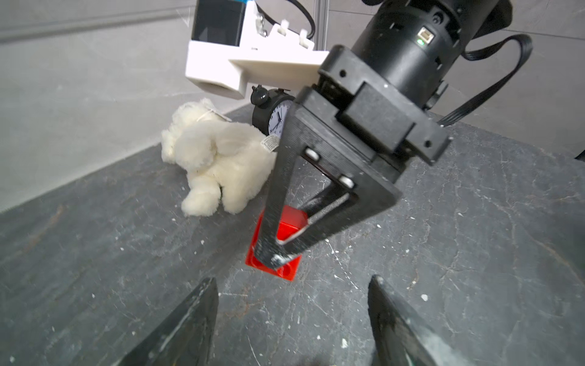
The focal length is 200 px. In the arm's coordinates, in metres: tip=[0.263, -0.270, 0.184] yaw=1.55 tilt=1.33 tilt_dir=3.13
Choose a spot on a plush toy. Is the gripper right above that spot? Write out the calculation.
Plush toy: at (218, 152)
Spot straight below the gripper: (298, 364)
Offset right in the image ≈ -0.104 m
Offset up in the image ≈ 0.197 m
Image right, in the arm's axes = (cos(yaw), sin(yaw)) = (cos(1.55), sin(1.55)) = (0.021, 1.000)
Image up, in the arm's axes = (-sin(yaw), cos(yaw)) = (-1.000, 0.021)
Move = offset right × image right + offset up × image up = -0.104 × (0.021, 1.000) + 0.197 × (-1.000, 0.021) = (-0.199, -0.100) m
Target = tip + move = (0.263, -0.270) + (-0.199, -0.100) = (0.064, -0.370) m
Distance to move = √((-0.199)² + (-0.100)²) = 0.223 m
Lined up (within 0.02 m)? 0.223 ≥ 0.02, so no
